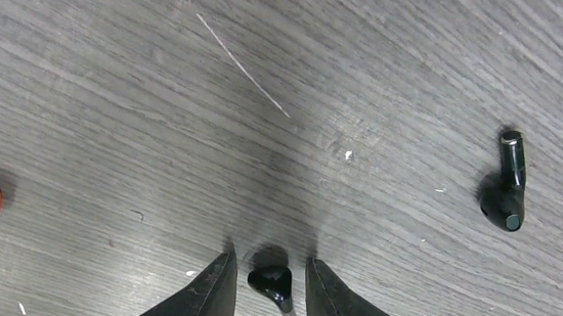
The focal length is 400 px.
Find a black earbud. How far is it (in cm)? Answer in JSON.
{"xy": [501, 199], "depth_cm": 13.0}
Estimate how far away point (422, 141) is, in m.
0.126
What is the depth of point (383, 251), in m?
0.152
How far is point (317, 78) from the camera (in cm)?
11.2
